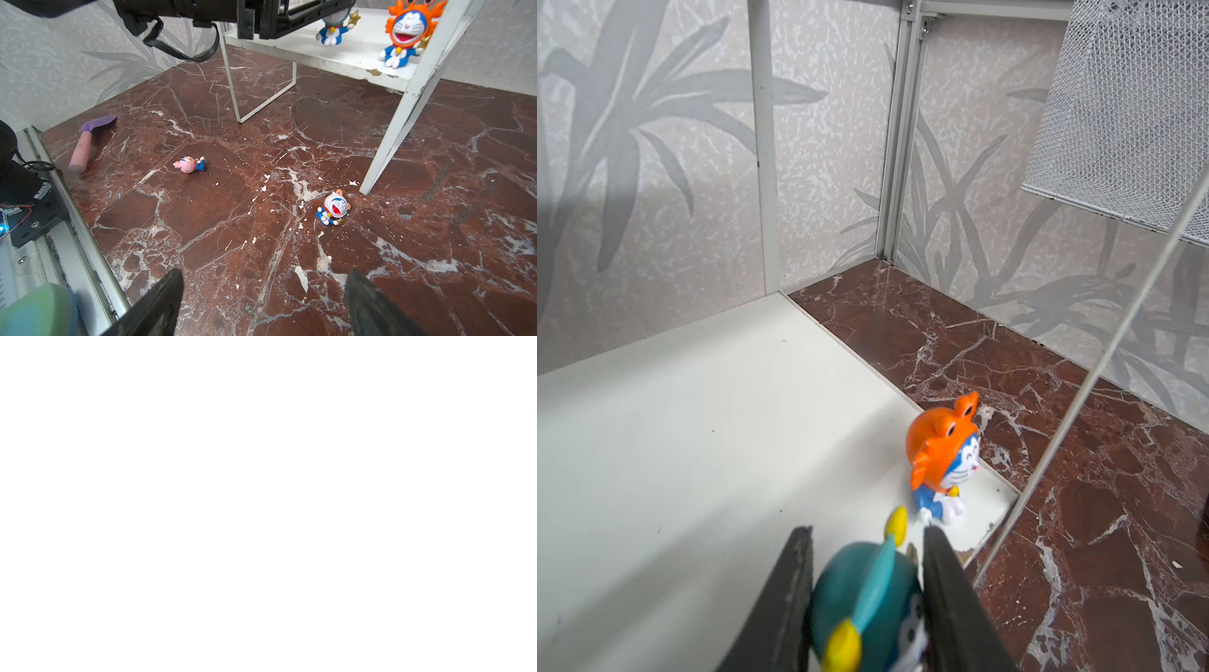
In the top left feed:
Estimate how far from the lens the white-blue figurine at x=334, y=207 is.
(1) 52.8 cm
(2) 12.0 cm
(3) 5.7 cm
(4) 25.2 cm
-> 4
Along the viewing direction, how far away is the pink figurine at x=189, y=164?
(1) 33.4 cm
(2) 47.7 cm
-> 1
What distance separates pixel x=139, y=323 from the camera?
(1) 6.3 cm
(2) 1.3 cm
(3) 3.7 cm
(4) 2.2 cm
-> 1
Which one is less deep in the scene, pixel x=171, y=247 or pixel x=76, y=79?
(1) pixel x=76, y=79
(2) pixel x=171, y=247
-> 2
